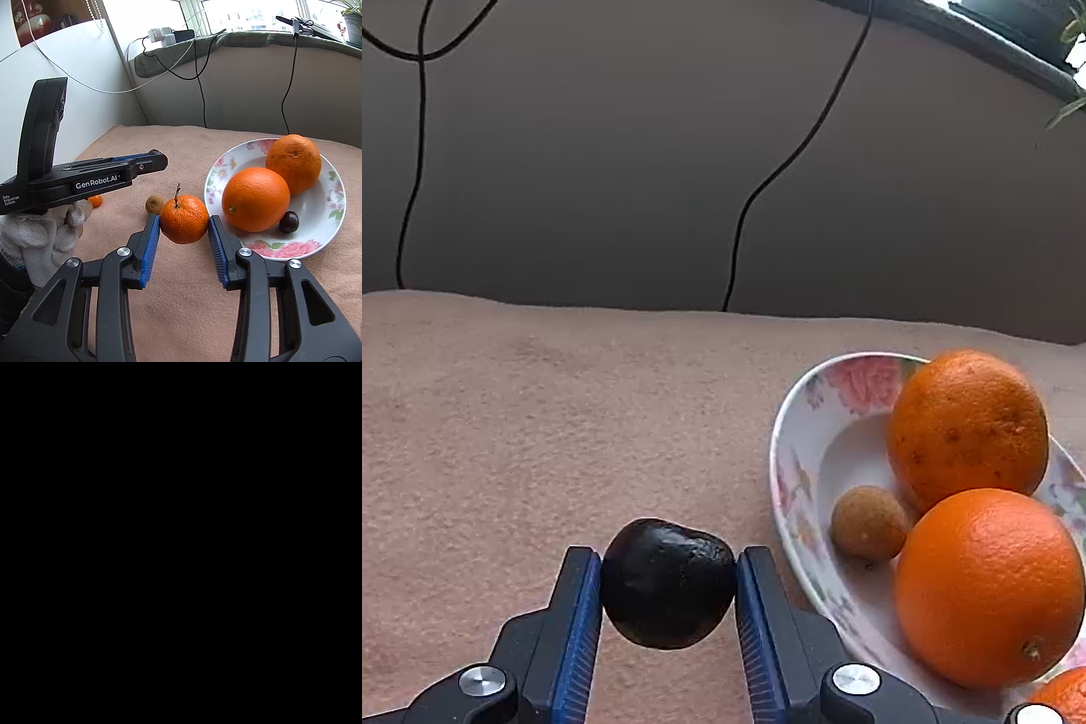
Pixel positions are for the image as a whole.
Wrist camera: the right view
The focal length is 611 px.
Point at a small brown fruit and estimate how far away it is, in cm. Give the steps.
Location: (871, 525)
Edge pixels: (852, 560), (884, 488)
Span in the image = sqrt((884 - 852)**2 + (560 - 488)**2) = 79 px
Physical span ~ 2.8 cm
Distance from the camera = focal length * physical span / span in the image = 611 * 2.8 / 79 = 21.7 cm
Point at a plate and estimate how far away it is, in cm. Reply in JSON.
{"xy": [805, 443], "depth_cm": 22.5}
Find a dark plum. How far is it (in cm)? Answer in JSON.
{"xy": [669, 583], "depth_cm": 11.1}
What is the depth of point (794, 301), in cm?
50.5
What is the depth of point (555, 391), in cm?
24.4
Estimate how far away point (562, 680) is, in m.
0.08
